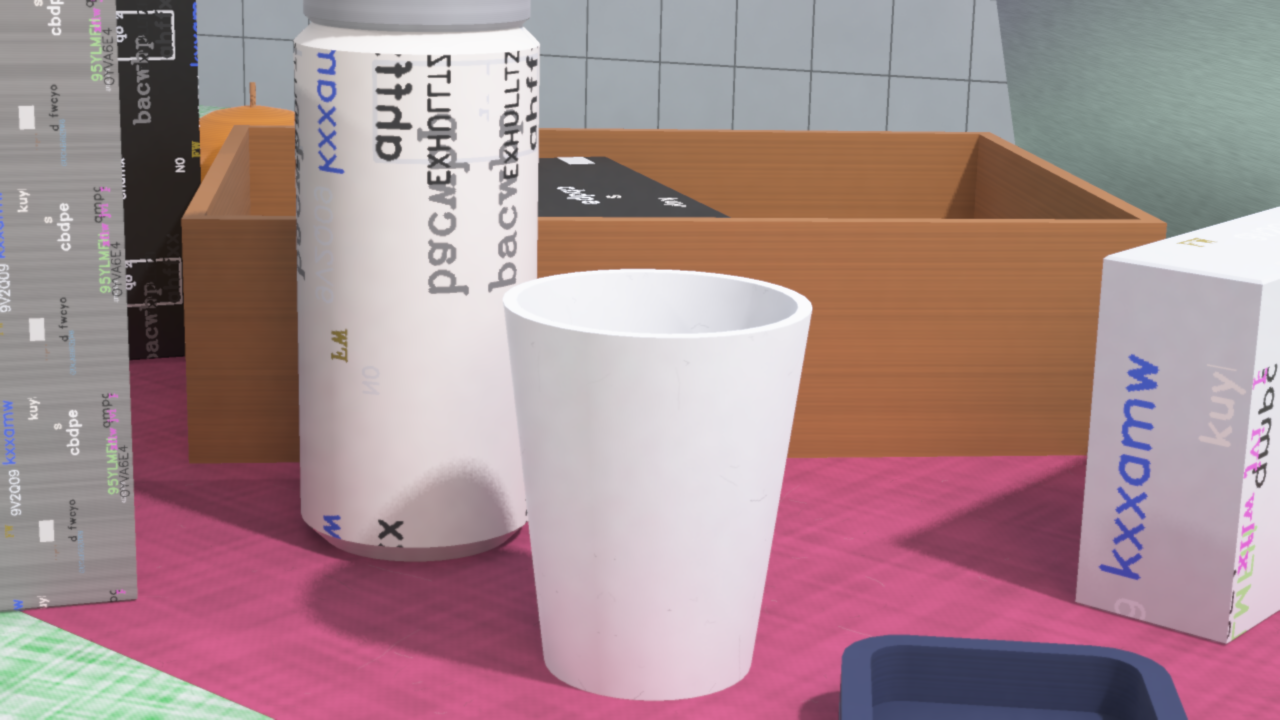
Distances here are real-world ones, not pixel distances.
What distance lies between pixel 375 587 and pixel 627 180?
0.821 feet

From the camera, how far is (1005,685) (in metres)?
0.46

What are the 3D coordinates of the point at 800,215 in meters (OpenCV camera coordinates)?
(0.064, -0.058, 0.828)

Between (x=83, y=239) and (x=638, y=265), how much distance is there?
19.0 cm

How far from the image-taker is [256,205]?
0.80 m

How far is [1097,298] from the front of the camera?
0.65 metres

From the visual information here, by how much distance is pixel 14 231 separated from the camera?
0.48 m

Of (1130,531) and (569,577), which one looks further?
(1130,531)

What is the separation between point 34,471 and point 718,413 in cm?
17.3

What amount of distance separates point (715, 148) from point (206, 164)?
20.3 cm

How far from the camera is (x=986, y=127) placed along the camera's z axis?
1260 millimetres

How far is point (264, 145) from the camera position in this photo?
797mm

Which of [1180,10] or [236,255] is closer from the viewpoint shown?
[236,255]

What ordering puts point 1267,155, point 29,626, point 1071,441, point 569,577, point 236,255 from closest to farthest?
point 569,577, point 29,626, point 236,255, point 1071,441, point 1267,155

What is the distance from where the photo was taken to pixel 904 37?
49.71 inches

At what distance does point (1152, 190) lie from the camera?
910 millimetres

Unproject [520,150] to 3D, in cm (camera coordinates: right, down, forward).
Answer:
(-3.1, -5.4, 53.1)
